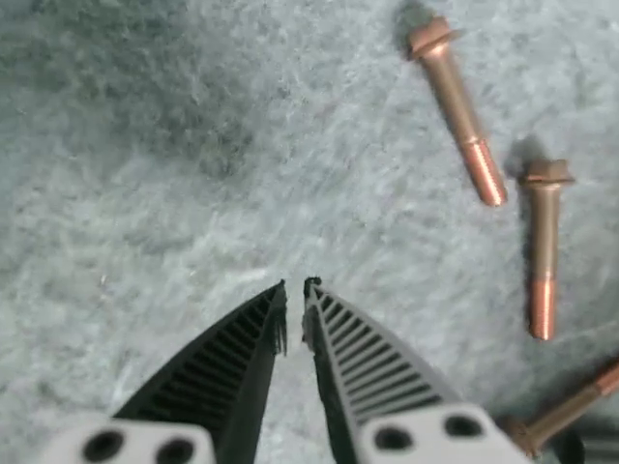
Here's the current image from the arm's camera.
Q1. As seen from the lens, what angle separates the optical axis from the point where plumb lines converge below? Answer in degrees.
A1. 10 deg.

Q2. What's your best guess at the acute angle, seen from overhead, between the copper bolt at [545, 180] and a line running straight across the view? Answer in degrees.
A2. 81 deg.

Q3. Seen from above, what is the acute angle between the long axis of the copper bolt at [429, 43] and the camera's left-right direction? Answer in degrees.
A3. 59 deg.

